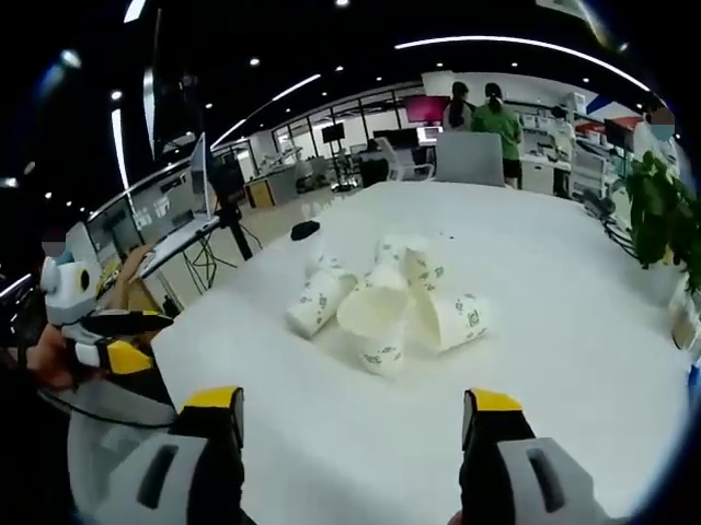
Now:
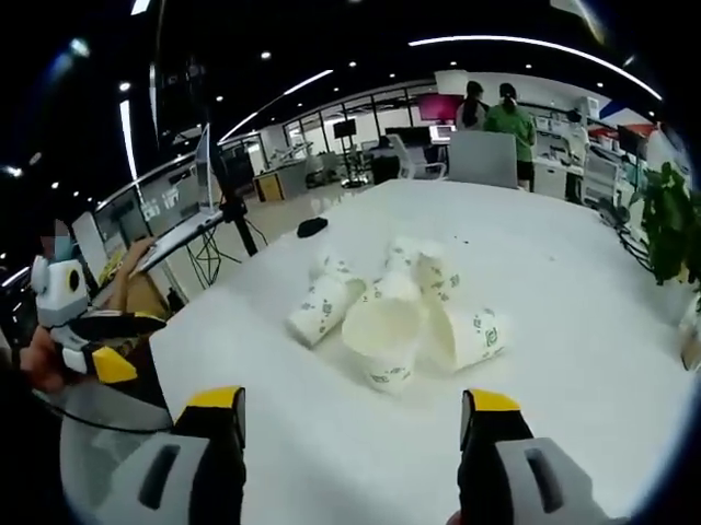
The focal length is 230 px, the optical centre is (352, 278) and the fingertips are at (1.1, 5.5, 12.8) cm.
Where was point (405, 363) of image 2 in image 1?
[396, 344]
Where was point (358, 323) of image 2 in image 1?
[351, 309]
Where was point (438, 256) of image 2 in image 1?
[423, 250]
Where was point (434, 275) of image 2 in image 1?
[419, 267]
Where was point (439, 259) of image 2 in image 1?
[424, 253]
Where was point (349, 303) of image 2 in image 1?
[343, 296]
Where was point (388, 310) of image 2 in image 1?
[378, 298]
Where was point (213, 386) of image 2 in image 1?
[211, 386]
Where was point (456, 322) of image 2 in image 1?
[441, 309]
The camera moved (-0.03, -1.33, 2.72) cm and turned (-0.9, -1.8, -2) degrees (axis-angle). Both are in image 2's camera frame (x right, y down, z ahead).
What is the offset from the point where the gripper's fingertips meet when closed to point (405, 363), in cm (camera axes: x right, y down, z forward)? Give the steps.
In image 1: (396, 344)
Lens distortion: too large to triangulate
Estimated depth ~ 19.6 cm
Right of the camera ~ 4.8 cm
Down from the camera ~ 7.7 cm
Offset = (right, down, depth) - fingertips = (4.8, 7.7, 19.6) - (1.1, 5.5, 12.8) = (3.7, 2.2, 6.8) cm
Between the fingers? no
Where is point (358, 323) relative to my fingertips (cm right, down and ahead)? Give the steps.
In image 1: (351, 309)
Lens distortion: small
With the camera's turn undone = (351, 309) rotated by (0.9, 1.8, 2) degrees = (357, 305)
Disparity in y = 305 - 323 = -18 px
Pixels from centre = 305 - 278 = 27 px
Depth = (focal length * move down - pixels from centre * move ahead) / disparity = (230 * (-1.33) - 27 * 2.72) / (-18) = (-305.9 - 73.44) / (-18) = -379.34 / (-18) = 21.1 cm
Right of the camera = (x - centre x) * depth / focal length = (358 - 352) * 21.1 / 230 = 0.6 cm
Down from the camera = (y - centre y) * depth / focal length = (323 - 278) * 21.1 / 230 = 4.1 cm
Offset = (right, down, depth) - fingertips = (0.6, 4.1, 21.1) - (1.1, 5.5, 12.8) = (-0.5, -1.4, 8.3) cm
Between the fingers? no
